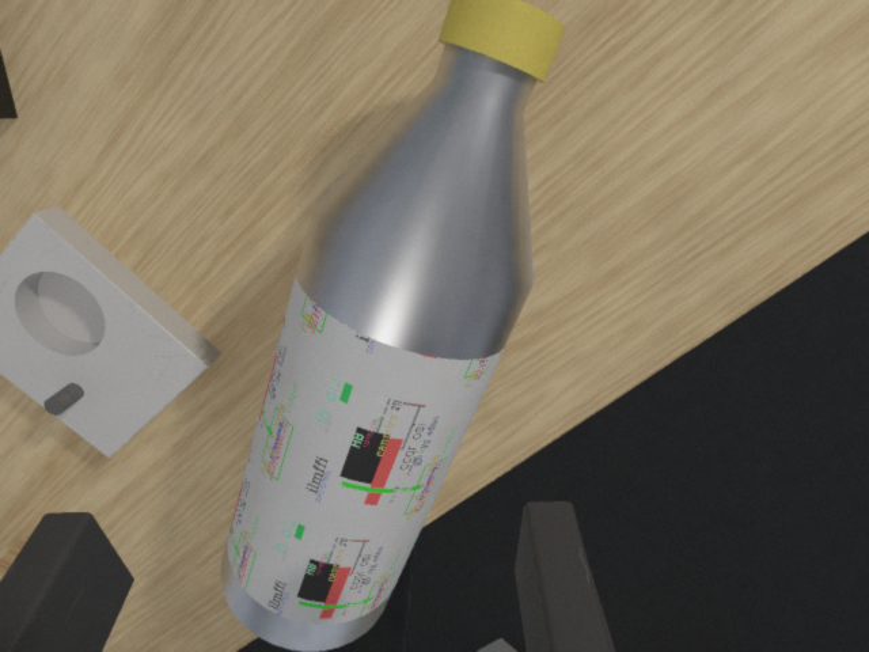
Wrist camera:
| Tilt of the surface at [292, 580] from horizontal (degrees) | 8 |
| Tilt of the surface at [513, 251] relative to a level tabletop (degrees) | 55 |
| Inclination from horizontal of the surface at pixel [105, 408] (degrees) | 0 |
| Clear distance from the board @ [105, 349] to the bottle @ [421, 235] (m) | 0.03 |
